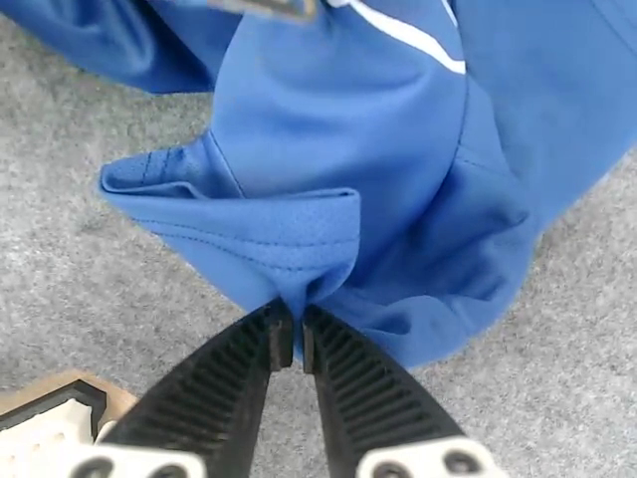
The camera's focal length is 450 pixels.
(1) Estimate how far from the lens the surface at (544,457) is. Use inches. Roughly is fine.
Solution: 9 inches or so.
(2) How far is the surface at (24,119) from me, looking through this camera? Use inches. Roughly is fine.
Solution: It's about 6 inches away.
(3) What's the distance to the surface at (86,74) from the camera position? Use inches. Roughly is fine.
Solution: Approximately 6 inches.
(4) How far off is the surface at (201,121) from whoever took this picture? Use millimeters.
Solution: Depth: 171 millimeters.
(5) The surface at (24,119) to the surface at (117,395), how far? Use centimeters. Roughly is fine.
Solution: Estimated: 12 centimeters.
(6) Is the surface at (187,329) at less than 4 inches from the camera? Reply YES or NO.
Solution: NO.
